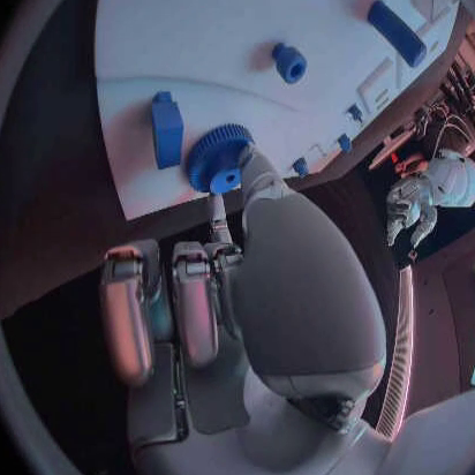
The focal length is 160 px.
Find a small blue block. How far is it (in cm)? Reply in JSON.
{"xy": [165, 128], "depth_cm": 5.1}
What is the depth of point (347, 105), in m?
0.156
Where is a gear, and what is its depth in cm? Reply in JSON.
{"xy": [221, 158], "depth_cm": 10.9}
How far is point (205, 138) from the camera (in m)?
0.097
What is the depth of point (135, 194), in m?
0.101
